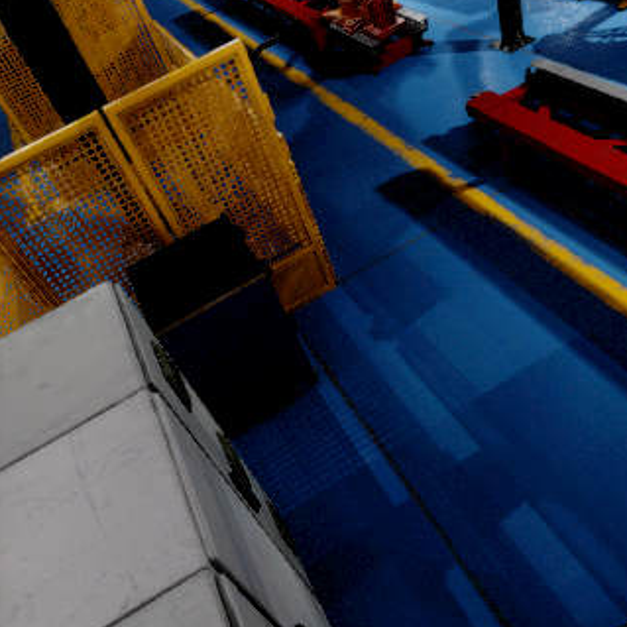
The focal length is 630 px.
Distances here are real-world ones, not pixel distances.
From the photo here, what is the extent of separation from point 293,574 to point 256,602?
1.23 m

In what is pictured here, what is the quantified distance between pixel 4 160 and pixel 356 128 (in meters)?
4.33

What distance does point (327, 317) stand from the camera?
5219 millimetres

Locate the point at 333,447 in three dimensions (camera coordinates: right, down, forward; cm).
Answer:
(13, 91, 436)

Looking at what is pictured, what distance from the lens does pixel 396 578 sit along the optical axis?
3.66 meters

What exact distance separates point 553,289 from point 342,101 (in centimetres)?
408

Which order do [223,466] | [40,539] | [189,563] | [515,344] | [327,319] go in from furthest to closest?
[327,319] → [515,344] → [223,466] → [40,539] → [189,563]

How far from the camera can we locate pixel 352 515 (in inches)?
157

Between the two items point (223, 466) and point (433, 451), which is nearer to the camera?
point (223, 466)

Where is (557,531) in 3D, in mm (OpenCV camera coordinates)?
(1341, 1196, 3579)

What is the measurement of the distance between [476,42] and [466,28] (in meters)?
0.46

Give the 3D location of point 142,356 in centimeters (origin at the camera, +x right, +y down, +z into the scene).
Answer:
(-62, 15, 224)

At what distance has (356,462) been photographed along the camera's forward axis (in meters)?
4.23

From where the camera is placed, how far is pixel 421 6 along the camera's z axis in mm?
8873

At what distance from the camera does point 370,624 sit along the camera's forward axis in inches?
139

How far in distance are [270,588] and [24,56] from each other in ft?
16.2

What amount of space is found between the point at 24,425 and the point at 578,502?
117 inches

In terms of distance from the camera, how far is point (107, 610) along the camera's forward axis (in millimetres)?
1603

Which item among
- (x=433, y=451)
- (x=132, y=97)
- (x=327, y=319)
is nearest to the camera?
(x=132, y=97)

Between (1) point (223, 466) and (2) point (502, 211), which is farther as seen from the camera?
(2) point (502, 211)

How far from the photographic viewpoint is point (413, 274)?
207 inches

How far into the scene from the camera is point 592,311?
14.8ft
